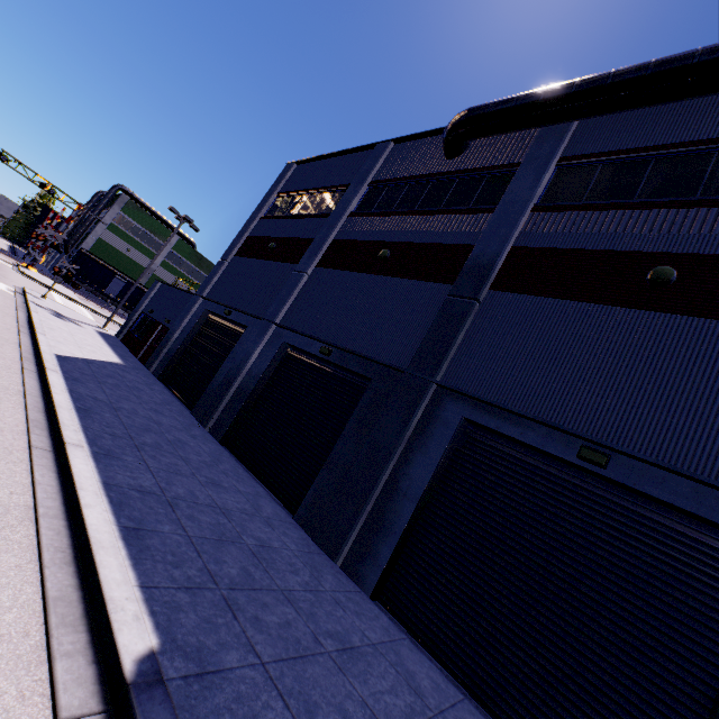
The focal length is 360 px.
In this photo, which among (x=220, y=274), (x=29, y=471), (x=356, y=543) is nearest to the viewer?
(x=29, y=471)

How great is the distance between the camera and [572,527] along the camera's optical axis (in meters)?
6.64

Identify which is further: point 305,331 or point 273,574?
point 305,331

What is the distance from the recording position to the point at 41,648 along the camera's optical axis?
10.7ft

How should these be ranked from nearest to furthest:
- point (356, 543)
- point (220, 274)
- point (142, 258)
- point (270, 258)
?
point (356, 543) → point (270, 258) → point (220, 274) → point (142, 258)

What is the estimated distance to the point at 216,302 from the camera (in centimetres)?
1875

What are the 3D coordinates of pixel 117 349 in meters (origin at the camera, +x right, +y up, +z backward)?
(-13.60, 0.54, -20.19)

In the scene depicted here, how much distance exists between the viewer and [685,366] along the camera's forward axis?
6555mm

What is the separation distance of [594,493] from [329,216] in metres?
14.3

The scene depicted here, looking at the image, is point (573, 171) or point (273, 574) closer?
point (273, 574)

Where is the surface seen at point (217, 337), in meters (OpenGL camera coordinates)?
(-7.10, 1.09, -17.95)

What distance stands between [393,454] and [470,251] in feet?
21.1

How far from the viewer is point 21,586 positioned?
374cm

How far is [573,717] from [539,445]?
4172 mm

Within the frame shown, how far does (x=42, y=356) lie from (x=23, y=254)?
233 ft

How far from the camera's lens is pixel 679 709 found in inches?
198

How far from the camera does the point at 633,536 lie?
20.1ft

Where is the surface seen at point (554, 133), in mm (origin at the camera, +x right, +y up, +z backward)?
(5905, 6858, -10891)

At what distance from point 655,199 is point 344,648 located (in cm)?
1114

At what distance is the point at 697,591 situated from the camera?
545 cm

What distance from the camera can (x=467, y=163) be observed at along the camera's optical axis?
12867 millimetres

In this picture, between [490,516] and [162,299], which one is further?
[162,299]

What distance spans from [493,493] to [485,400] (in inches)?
78.0
